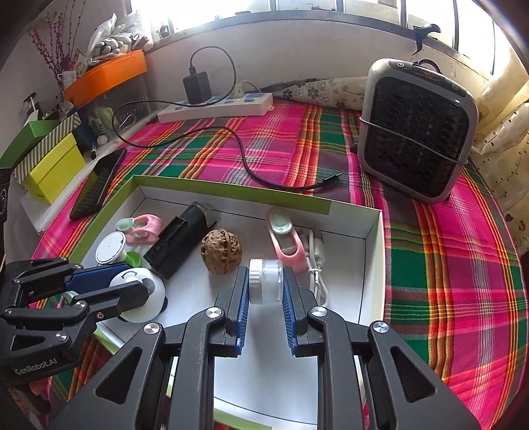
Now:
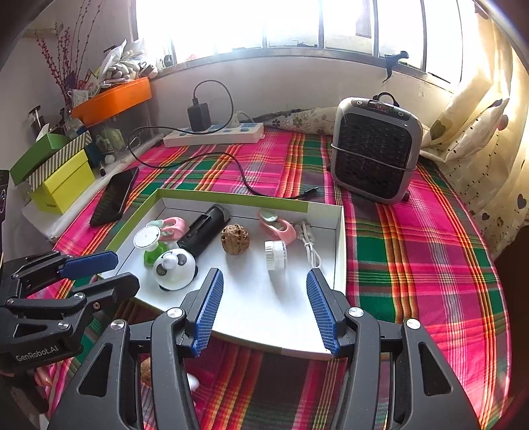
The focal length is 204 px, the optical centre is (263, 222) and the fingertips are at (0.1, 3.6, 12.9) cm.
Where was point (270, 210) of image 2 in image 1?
[274, 208]
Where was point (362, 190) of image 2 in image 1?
[398, 182]
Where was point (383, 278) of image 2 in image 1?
[420, 312]
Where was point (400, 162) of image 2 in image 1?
[452, 151]
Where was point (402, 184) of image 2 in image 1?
[451, 179]
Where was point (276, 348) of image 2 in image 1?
[264, 427]
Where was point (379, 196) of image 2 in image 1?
[421, 193]
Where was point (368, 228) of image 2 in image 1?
[405, 237]
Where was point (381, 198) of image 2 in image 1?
[423, 195]
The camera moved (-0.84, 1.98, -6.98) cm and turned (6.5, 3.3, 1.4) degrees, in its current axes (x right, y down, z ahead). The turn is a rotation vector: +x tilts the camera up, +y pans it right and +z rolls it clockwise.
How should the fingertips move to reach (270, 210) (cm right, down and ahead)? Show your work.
In image 1: (274, 208)
Lens distortion: small
Corrected for the turn = (274, 208) rotated by (-6.5, -3.3, -1.4) degrees = (262, 231)
Parallax in y = 231 - 210 = 21 px
Pixels from centre = 231 - 222 = 9 px
Depth = (focal length * move down - pixels from centre * move ahead) / parallax = (204 * 1.98 - 9 * (-6.98)) / 21 = (403.92 - (-62.82)) / 21 = 466.74 / 21 = 22.2 cm
Right of the camera = (x - centre x) * depth / focal length = (270 - 263) * 22.2 / 204 = 0.8 cm
Down from the camera = (y - centre y) * depth / focal length = (210 - 222) * 22.2 / 204 = -1.3 cm
Offset = (right, down, depth) - fingertips = (0.8, -1.3, 22.2) - (0.1, 3.6, 12.9) = (0.7, -4.9, 9.3) cm
Between the fingers? no
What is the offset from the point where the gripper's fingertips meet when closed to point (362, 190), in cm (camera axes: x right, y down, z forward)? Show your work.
In image 1: (398, 182)
Lens distortion: too large to triangulate
Depth by eye ~ 25.1 cm
Right of the camera ~ 13.4 cm
Down from the camera ~ -4.3 cm
Offset = (right, down, depth) - fingertips = (13.4, -4.3, 25.1) - (0.1, 3.6, 12.9) = (13.3, -7.9, 12.2) cm
Between the fingers? no
